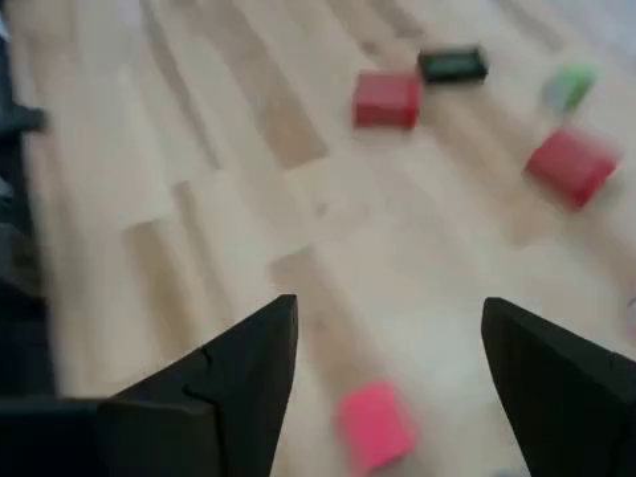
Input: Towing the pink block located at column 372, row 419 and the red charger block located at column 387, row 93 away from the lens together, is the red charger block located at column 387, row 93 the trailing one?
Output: no
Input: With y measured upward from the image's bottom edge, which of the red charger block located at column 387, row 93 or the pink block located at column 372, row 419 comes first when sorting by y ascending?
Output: the pink block
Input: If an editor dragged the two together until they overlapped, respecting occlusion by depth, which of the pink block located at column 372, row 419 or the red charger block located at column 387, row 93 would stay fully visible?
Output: the pink block
